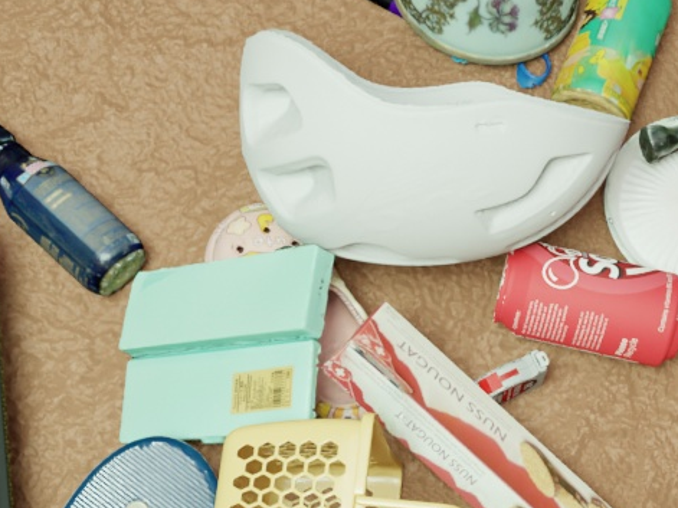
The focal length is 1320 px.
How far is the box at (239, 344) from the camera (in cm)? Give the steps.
Edge pixels: (120, 335), (321, 335)
Actual size parallel to the image plane ≈ 14.6 cm
Size in the image = 321 − 120 = 201 px
Distance from the camera = focal length × actual size / size in the image = 1320 × 14.6 / 201 = 95.9 cm
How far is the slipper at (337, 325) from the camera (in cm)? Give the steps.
Edge pixels: (222, 220), (361, 411)
Actual size parallel to the image plane ≈ 17.9 cm
Size in the image = √((361 − 222)² + (411 − 220)²) = 236 px
Distance from the camera = focal length × actual size / size in the image = 1320 × 17.9 / 236 = 100.1 cm
